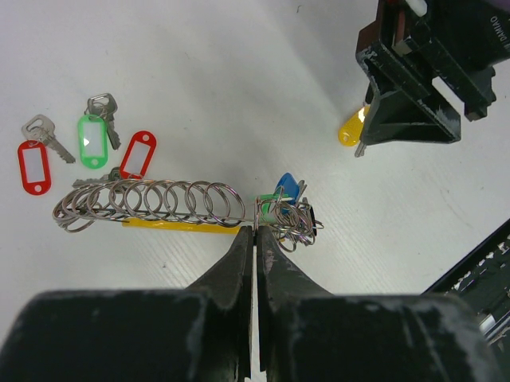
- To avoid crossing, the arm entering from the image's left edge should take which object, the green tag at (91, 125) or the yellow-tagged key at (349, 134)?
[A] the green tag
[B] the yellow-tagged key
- [A] the green tag
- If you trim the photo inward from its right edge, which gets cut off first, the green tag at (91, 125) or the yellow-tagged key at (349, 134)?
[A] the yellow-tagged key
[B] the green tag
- [A] the yellow-tagged key
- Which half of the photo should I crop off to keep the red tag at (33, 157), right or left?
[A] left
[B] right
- [B] right
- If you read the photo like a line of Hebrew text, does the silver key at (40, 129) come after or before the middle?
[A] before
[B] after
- [B] after
